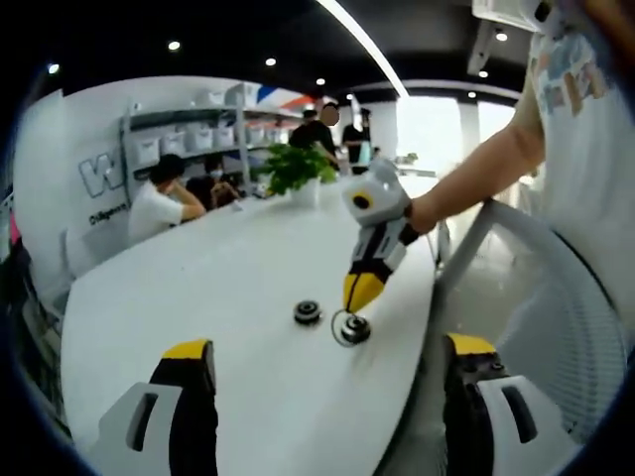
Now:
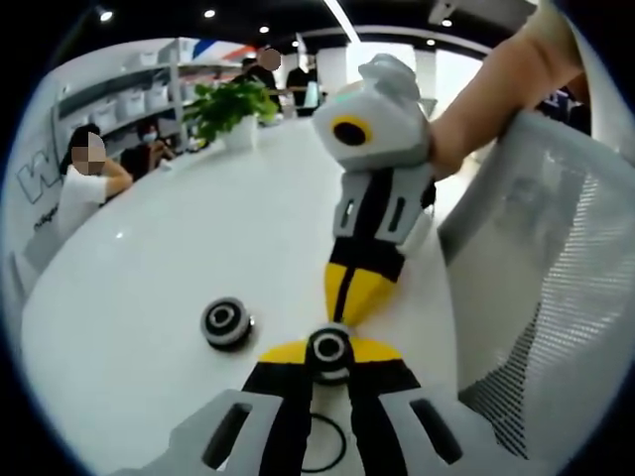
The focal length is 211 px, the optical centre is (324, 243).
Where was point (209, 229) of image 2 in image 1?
[291, 265]
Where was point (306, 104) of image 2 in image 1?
[359, 162]
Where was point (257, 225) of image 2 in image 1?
[324, 267]
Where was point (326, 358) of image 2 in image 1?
[356, 325]
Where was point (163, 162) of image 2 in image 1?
[235, 202]
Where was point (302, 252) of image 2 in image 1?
hidden
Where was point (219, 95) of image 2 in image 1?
[290, 158]
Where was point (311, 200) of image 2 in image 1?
hidden
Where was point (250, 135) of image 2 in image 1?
[314, 194]
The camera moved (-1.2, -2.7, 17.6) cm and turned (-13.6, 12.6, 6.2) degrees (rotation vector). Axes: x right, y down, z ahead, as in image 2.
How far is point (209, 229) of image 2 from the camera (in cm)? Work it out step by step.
In image 1: (291, 265)
Lens distortion: too large to triangulate
Depth by eye: about 27.4 cm
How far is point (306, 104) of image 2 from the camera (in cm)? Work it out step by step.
In image 1: (359, 162)
Lens distortion: too large to triangulate
Depth by eye: about 176.0 cm
